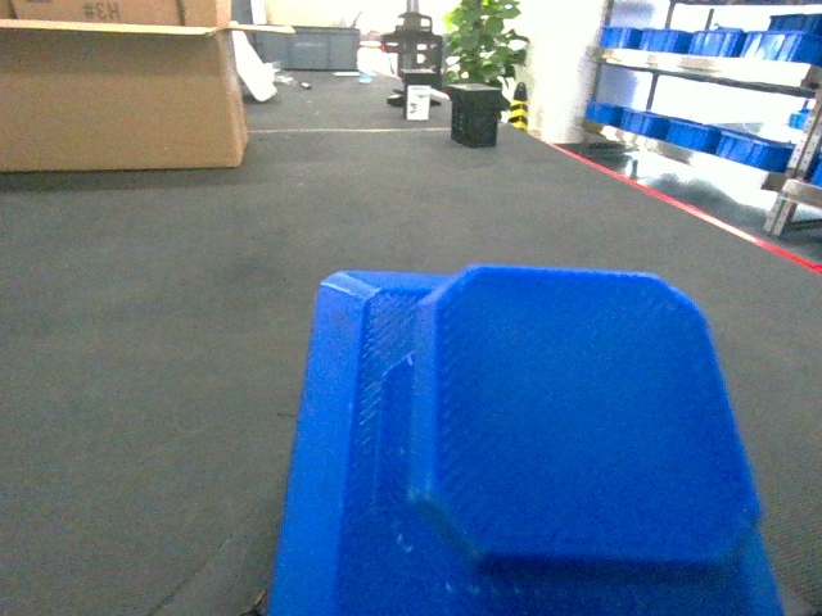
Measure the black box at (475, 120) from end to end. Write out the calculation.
Physical size ≈ 14.8 cm
Edges: (475, 84), (475, 146)
Size in the image = 146 - 84 = 62 px
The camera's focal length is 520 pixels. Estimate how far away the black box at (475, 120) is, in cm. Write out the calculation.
Distance = focal length * physical size / size in the image = 520 * 14.8 / 62 = 124.1 cm
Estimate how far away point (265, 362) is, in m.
0.483
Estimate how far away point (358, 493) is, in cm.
6.9
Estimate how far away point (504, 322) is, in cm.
7.0
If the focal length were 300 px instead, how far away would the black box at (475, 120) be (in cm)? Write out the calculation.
Distance = focal length * physical size / size in the image = 300 * 14.8 / 62 = 71.6 cm
